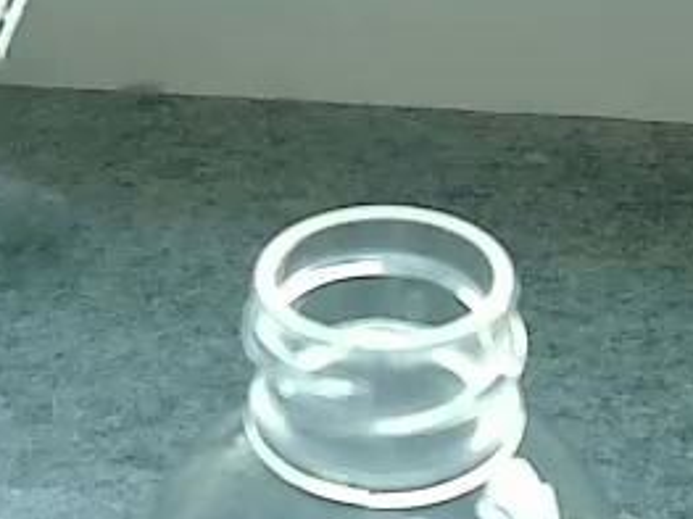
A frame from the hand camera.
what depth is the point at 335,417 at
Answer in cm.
10.1 cm

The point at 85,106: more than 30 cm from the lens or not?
Yes

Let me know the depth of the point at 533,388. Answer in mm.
330 mm

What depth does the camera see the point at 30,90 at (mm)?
535 mm

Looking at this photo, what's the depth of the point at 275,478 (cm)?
10.5 cm

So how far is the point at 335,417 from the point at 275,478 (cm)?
0.9 cm

